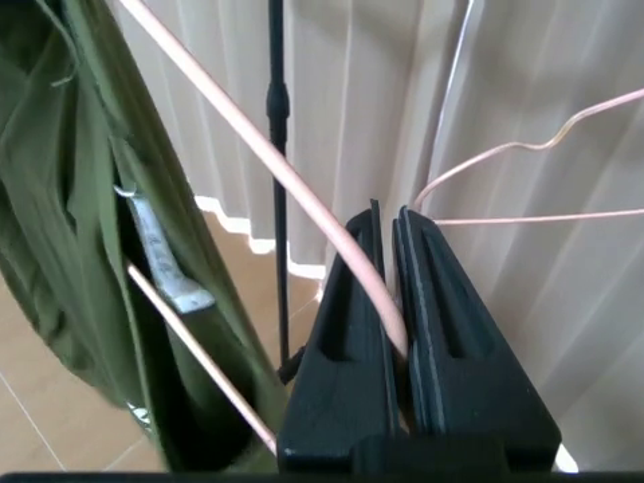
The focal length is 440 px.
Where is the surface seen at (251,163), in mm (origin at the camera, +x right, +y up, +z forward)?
(-175, 200, 1145)

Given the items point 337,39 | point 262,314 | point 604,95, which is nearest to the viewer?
point 604,95

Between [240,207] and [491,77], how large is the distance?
821 mm

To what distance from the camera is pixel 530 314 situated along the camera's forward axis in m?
0.82

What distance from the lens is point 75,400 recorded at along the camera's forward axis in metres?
1.38

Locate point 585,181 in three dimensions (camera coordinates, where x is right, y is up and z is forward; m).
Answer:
(0.387, 0.087, 0.611)

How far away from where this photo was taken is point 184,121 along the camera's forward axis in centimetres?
121.8

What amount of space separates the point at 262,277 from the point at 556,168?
95.8 cm

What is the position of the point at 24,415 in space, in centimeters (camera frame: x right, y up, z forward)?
(-87.1, -51.3, 136.0)

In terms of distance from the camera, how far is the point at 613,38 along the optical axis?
19.27 inches

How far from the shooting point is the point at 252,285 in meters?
1.37

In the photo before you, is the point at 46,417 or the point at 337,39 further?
the point at 46,417

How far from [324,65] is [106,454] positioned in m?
1.20

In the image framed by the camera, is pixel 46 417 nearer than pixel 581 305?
No

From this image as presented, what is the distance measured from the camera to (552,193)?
0.66 m

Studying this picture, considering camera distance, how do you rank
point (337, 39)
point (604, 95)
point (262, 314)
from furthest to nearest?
point (262, 314), point (337, 39), point (604, 95)

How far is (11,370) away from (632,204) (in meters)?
1.72

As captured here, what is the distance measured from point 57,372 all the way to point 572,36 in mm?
1606

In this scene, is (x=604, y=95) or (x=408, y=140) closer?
(x=604, y=95)

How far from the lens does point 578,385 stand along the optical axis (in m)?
0.85

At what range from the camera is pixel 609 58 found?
50.4cm

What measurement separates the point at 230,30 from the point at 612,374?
3.263 feet

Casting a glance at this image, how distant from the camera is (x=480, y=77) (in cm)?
61.6
